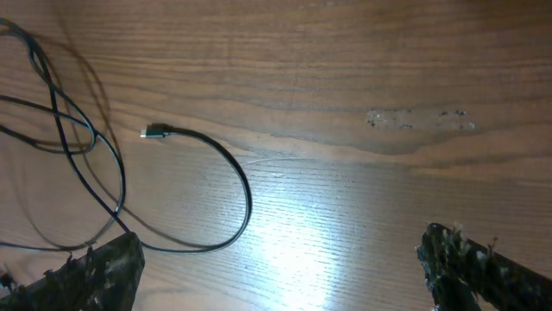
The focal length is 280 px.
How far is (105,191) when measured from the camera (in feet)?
1.124

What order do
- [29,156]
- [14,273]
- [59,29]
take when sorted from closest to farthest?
[59,29] → [29,156] → [14,273]

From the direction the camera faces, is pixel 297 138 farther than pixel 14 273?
No

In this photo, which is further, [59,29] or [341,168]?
[59,29]

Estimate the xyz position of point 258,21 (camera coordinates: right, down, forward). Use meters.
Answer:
(-0.013, -0.117, 0.246)

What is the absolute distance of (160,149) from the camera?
1.002 ft

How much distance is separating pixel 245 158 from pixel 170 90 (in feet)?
0.343

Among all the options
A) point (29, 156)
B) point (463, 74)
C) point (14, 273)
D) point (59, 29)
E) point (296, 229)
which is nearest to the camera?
point (463, 74)

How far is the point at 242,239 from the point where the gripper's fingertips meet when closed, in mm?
218

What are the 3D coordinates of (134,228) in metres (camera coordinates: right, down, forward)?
(-0.170, 0.091, 0.343)

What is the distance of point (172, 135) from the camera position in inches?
11.72

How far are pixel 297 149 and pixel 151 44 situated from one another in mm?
181

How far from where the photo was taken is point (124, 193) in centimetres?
33.4

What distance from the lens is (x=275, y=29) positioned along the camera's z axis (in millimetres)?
244

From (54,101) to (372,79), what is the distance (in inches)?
14.10

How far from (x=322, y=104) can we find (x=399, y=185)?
0.323 feet

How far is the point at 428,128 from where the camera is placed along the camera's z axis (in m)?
0.228

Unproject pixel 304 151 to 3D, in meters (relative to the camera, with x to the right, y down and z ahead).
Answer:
(0.029, -0.002, 0.261)

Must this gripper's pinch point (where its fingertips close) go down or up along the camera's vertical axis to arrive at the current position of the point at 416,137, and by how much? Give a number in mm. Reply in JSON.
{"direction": "up", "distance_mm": 48}

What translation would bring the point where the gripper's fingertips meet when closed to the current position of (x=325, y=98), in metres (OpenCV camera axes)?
(0.046, -0.084, 0.151)

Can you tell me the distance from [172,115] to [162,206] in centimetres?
10.7

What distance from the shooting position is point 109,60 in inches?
11.74

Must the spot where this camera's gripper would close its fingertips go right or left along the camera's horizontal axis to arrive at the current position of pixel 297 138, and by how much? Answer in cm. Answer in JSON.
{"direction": "right", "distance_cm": 2.3}

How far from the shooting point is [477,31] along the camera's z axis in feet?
0.672

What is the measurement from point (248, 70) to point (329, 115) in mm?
85

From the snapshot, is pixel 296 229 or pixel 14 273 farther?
pixel 14 273

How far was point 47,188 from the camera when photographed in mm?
371
